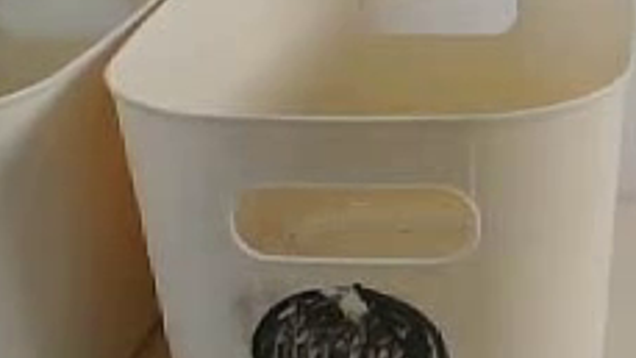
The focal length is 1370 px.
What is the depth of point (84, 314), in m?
0.508
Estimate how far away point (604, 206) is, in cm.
45.5
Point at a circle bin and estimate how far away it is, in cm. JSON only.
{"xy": [326, 301], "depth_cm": 44.8}
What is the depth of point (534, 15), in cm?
62.4
